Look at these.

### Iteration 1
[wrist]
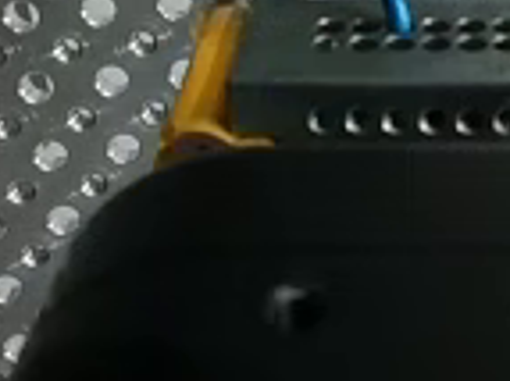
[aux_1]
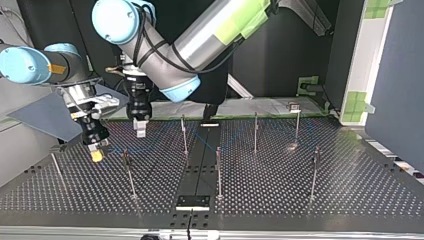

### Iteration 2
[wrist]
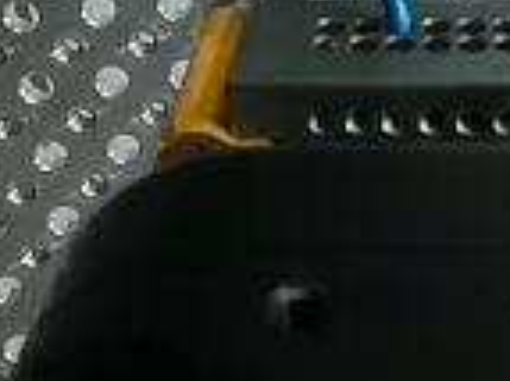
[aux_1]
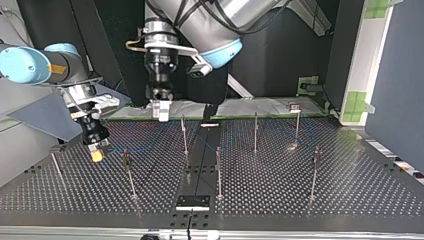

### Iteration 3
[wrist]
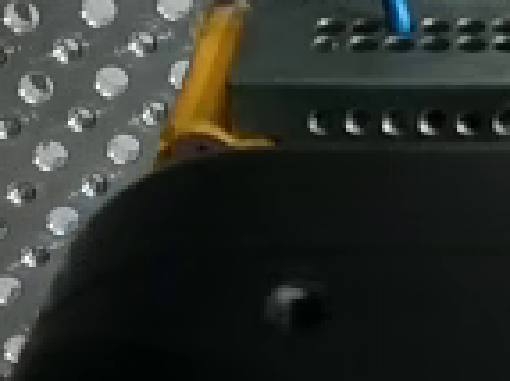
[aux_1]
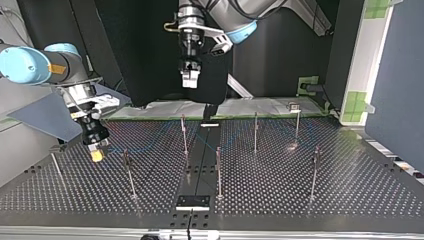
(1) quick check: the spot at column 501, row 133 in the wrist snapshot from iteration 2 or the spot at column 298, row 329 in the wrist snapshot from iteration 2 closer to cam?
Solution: The spot at column 298, row 329 in the wrist snapshot from iteration 2.
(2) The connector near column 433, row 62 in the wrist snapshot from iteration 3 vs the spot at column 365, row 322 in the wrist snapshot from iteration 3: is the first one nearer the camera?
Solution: No.
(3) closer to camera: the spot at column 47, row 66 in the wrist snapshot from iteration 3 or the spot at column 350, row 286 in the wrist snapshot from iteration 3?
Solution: The spot at column 350, row 286 in the wrist snapshot from iteration 3.
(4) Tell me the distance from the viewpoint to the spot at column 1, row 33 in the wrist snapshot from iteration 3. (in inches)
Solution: 11.7 in.
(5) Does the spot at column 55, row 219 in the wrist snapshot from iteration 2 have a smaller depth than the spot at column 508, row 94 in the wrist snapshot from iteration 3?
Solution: No.
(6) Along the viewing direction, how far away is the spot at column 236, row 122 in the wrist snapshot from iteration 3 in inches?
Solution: 4.5 in.
